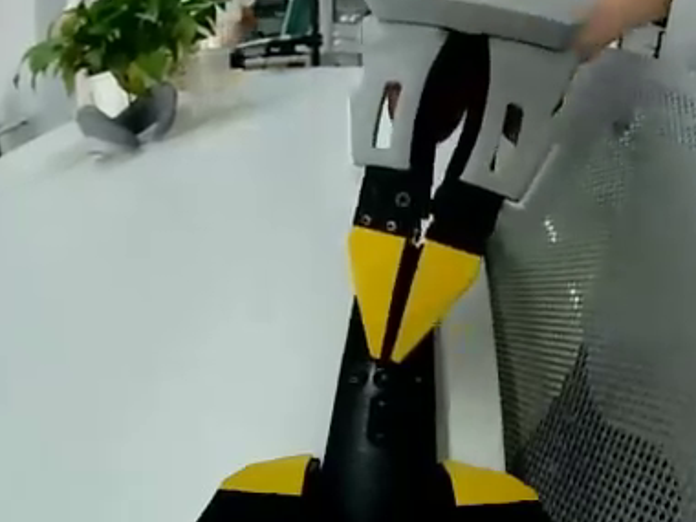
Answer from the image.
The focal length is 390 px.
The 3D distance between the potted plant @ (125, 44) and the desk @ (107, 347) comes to 0.511 m.
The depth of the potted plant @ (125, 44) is 0.452 m.
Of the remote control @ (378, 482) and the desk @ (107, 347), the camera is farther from the desk.
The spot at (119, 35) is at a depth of 0.439 m.
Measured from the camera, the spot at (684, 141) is 0.127 m away.
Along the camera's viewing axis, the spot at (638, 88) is 0.160 m out.
